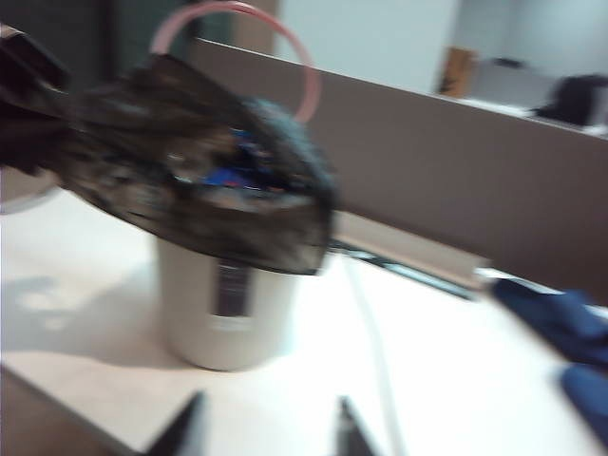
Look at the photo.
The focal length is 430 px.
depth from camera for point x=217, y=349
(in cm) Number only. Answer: 56.5
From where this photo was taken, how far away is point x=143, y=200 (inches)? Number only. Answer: 16.4
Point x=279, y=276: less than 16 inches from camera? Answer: Nope
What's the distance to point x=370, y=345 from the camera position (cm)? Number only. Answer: 67.0
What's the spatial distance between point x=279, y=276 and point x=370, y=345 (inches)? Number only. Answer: 9.1
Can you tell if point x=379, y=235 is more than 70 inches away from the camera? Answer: Nope
